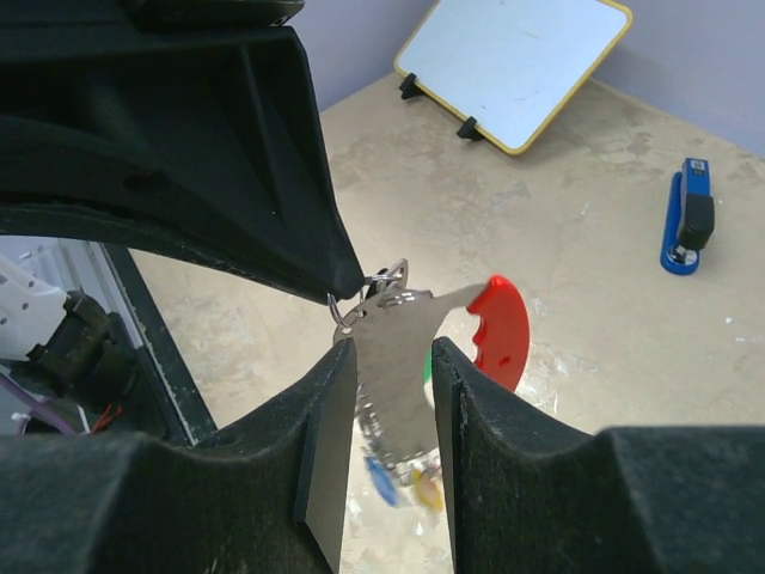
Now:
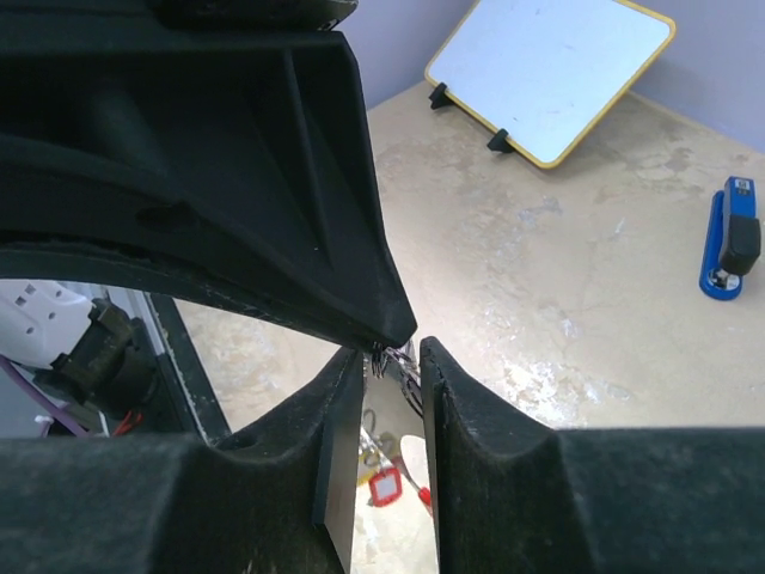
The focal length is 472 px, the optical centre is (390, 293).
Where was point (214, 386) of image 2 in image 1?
[194, 377]
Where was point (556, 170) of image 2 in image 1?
[524, 156]
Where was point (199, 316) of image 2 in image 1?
[176, 308]
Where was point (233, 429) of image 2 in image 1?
[215, 419]
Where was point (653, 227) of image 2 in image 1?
[616, 208]
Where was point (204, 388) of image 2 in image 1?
[185, 379]
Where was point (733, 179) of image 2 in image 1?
[689, 161]
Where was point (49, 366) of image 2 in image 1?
[25, 357]
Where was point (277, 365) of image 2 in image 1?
[257, 353]
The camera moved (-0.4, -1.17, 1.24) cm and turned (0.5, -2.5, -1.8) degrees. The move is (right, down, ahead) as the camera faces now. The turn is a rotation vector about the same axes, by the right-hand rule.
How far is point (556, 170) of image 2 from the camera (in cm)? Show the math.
Match in image 1: (524, 156)
Lens distortion: small
With the camera's turn undone = (524, 156) rotated by (-0.5, 2.5, 1.8) degrees = (550, 163)
Shift in y = 163 − 170 = -7 px, too small to triangulate
Depth by eye ≈ 61.8 cm
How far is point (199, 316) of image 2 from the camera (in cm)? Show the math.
Match in image 1: (176, 308)
Lens distortion: small
With the camera's turn undone = (176, 308) rotated by (-0.5, 2.5, 1.8) degrees = (200, 306)
Shift in y = 306 − 316 = -10 px
Pixels from centre = 306 − 293 = 13 px
Depth = (focal length × move down − pixels from centre × move ahead) ÷ shift = (472 × (-1.17) − 13 × 1.24) ÷ (-10) = (-552.24 − 16.12) ÷ (-10) = -568.36 ÷ (-10) = 56.8 cm
